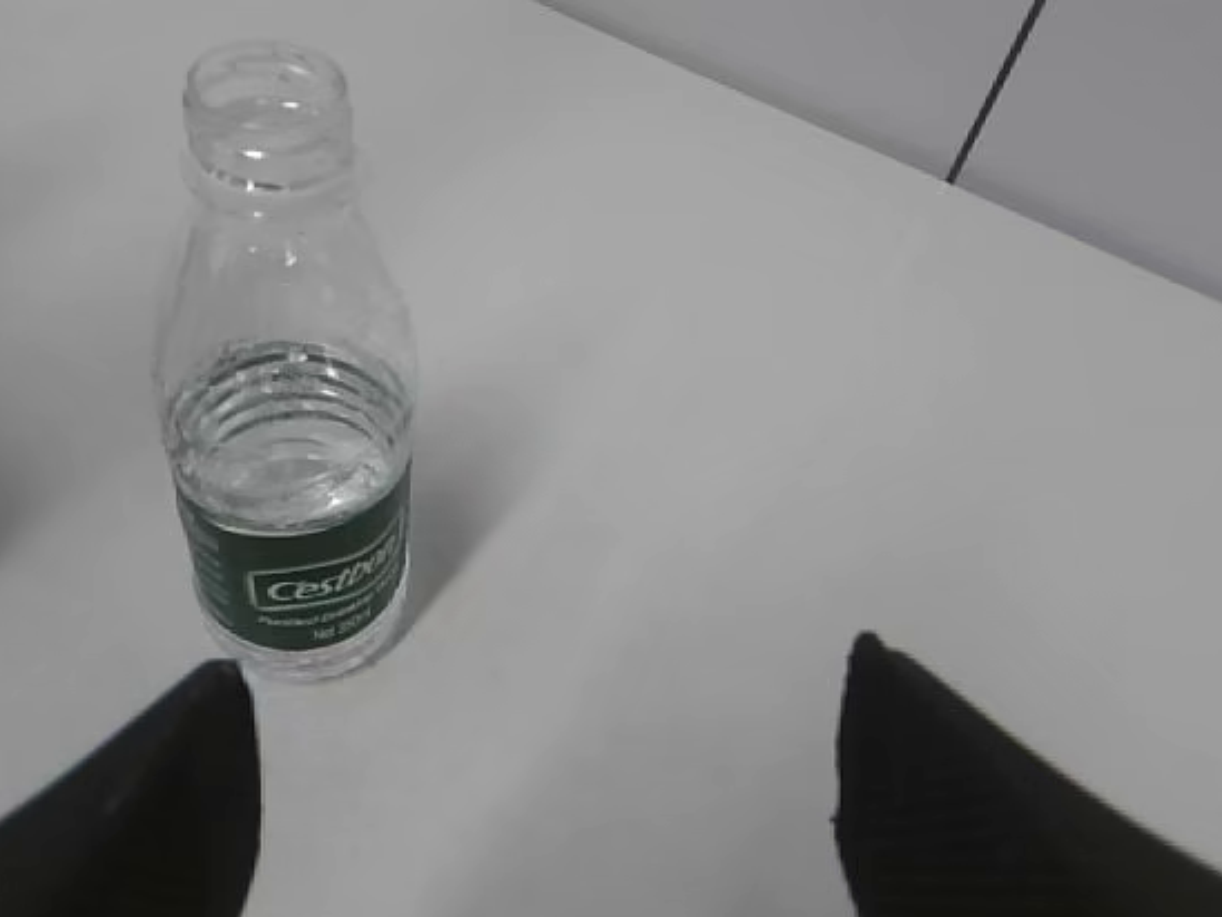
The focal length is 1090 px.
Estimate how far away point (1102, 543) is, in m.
0.38
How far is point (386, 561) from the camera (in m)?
0.28
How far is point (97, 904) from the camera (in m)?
0.08
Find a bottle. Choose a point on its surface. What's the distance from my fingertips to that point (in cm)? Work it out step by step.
Where the fingertips would meet: pixel (552, 724), depth ≈ 12.1 cm
Bottle: pixel (291, 447), depth ≈ 23.7 cm
Ahead = object depth − fingertip depth = 23.7 − 12.1 = 11.6 cm
Right of the fingertips ≈ -5.8 cm
Down from the fingertips ≈ -3.6 cm
Distance = √(ahead² + right² + down²) = √(11.6² + (-5.8)² + (-3.6)²) = 13.5 cm
